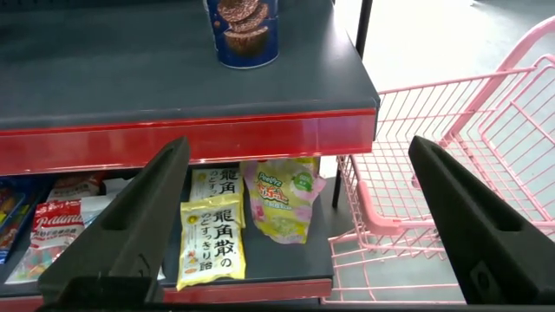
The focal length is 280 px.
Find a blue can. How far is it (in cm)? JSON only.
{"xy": [244, 18], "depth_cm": 24.4}
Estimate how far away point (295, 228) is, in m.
0.555
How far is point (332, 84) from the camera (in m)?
0.252
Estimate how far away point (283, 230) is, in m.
0.564
